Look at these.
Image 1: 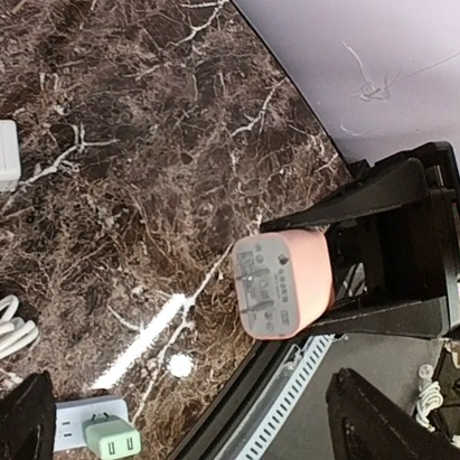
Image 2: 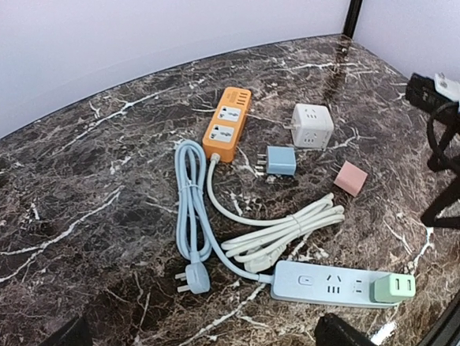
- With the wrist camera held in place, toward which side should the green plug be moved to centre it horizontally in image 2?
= left
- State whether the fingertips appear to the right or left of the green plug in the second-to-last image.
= right
